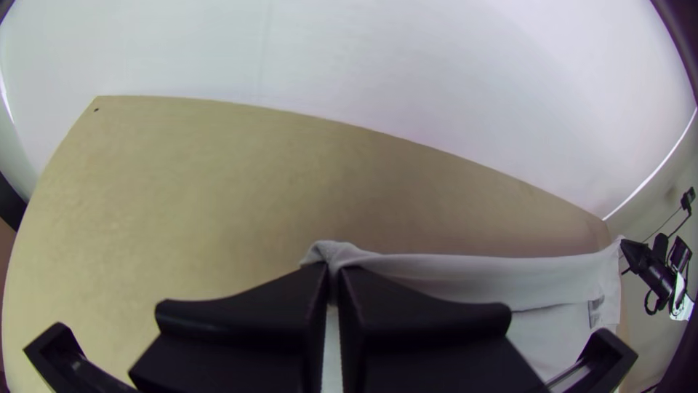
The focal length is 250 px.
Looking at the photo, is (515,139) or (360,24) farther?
(515,139)

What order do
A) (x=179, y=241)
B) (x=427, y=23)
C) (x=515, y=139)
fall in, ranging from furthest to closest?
(x=515, y=139) → (x=427, y=23) → (x=179, y=241)

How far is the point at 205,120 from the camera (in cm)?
19.5

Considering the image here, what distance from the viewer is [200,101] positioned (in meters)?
0.21

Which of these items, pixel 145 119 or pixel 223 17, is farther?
pixel 145 119

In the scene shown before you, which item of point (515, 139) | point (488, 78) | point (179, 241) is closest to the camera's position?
point (179, 241)

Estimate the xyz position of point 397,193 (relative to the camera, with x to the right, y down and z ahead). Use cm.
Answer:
(5.4, -0.5, 20.7)

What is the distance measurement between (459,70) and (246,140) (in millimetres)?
206

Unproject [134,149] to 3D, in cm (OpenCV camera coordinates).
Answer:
(-16.7, -4.2, 16.0)

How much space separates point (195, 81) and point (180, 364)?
24.7 cm

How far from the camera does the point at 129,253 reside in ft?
0.40

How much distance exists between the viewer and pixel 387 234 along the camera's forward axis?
18.3 cm

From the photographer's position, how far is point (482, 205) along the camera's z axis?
0.23 meters

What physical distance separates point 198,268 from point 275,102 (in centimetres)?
17.0

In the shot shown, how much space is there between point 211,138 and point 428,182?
0.20m

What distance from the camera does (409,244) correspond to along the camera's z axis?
184 millimetres

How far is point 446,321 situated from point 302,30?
212mm

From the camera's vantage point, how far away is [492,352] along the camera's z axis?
0.112 ft

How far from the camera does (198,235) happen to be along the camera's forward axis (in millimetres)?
144

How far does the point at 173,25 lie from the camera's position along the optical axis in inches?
5.72

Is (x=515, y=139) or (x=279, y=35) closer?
(x=279, y=35)

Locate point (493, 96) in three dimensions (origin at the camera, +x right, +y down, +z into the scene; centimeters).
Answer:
(17.2, -11.1, 21.4)

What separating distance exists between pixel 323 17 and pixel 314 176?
131 millimetres
